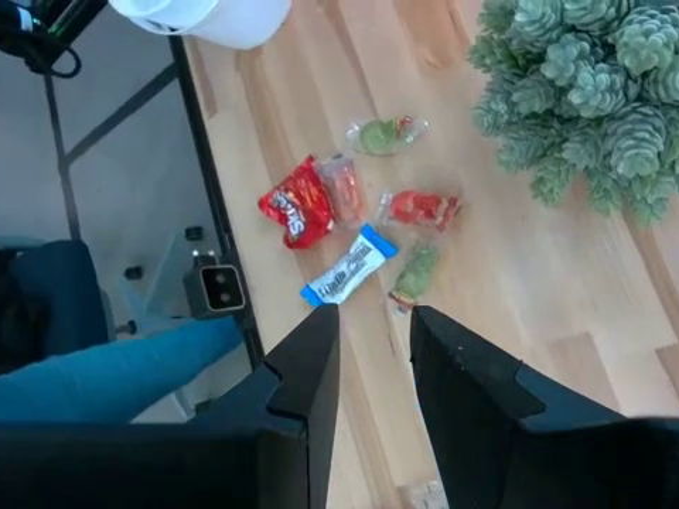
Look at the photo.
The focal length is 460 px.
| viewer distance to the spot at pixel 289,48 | 43.5 cm |
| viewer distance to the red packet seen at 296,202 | 40.7 cm |
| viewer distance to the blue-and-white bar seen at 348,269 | 38.0 cm |
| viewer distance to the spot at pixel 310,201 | 39.9 cm |
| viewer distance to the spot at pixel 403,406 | 36.7 cm |
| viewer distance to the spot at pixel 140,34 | 194.5 cm |
